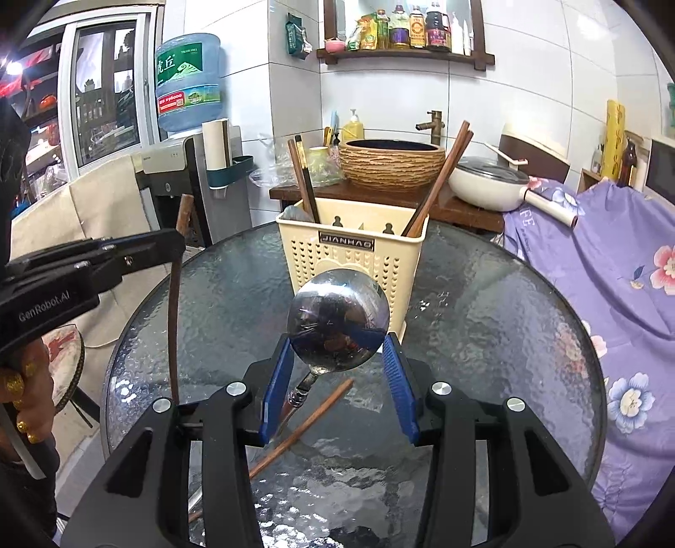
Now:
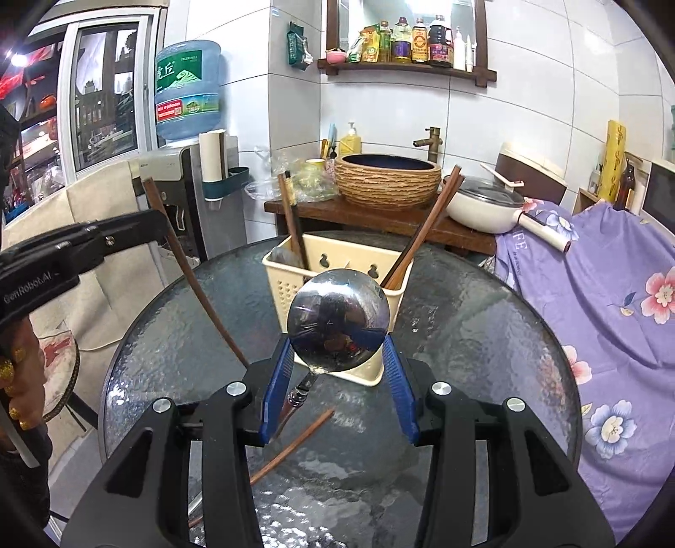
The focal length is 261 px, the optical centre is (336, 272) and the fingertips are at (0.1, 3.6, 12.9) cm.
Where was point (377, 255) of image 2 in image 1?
[392, 212]
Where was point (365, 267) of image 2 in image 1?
[380, 227]
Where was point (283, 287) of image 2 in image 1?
[297, 247]
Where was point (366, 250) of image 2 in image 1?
[381, 208]
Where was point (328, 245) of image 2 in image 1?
[342, 206]
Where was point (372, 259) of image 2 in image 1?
[387, 217]
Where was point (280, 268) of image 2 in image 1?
[294, 224]
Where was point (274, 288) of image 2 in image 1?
[287, 249]
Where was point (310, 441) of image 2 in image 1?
[327, 418]
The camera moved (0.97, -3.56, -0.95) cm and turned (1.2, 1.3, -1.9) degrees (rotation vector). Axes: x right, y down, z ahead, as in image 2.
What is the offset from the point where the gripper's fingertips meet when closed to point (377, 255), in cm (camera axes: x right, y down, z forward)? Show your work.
Same point in image 1: (392, 212)
Lens distortion: small
Without the rotation = (392, 212) rotated by (-1.2, -1.3, 1.9) degrees = (387, 220)
Parallax in y = 220 - 255 = -35 px
Pixels from centre = 220 - 272 = -52 px
Depth = (focal length * move down - pixels from centre * move ahead) / parallax = (261 * (-3.56) - (-52) * (-0.95)) / (-35) = (-929.16 - 49.4) / (-35) = -978.56 / (-35) = 28.0 cm
Right of the camera = (x - centre x) * depth / focal length = (377 - 336) * 28.0 / 261 = 4.4 cm
Down from the camera = (y - centre y) * depth / focal length = (255 - 272) * 28.0 / 261 = -1.8 cm
Offset = (right, down, depth) - fingertips = (4.4, -1.8, 28.0) - (0.1, 3.6, 12.9) = (4.3, -5.4, 15.1) cm
Is that point where the fingertips would close? no
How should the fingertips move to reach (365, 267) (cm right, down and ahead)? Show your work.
Same point in image 1: (380, 227)
Lens distortion: small
Without the rotation = (380, 227) rotated by (-1.2, -1.3, 1.9) degrees = (375, 234)
Parallax in y = 234 - 267 = -33 px
Pixels from centre = 234 - 272 = -38 px
Depth = (focal length * move down - pixels from centre * move ahead) / parallax = (261 * (-3.56) - (-38) * (-0.95)) / (-33) = (-929.16 - 36.1) / (-33) = -965.26 / (-33) = 29.3 cm
Right of the camera = (x - centre x) * depth / focal length = (365 - 336) * 29.3 / 261 = 3.3 cm
Down from the camera = (y - centre y) * depth / focal length = (267 - 272) * 29.3 / 261 = -0.6 cm
Offset = (right, down, depth) - fingertips = (3.3, -0.6, 29.3) - (0.1, 3.6, 12.9) = (3.2, -4.2, 16.4) cm
Is that point where the fingertips would close? no
